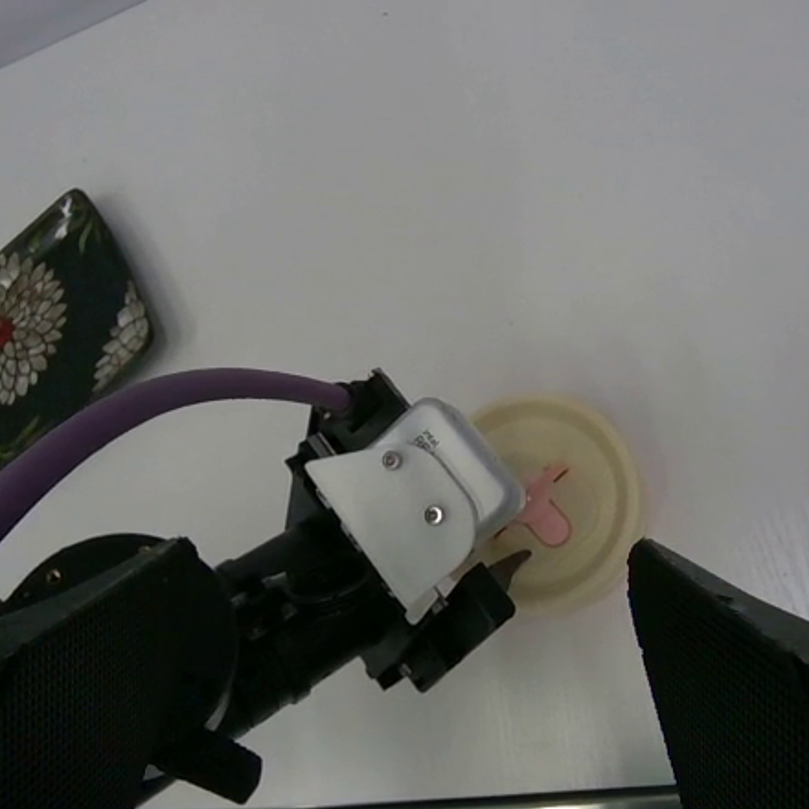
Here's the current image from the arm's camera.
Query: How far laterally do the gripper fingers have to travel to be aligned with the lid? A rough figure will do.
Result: Right 8 cm.
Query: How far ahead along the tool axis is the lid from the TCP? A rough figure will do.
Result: 12 cm.
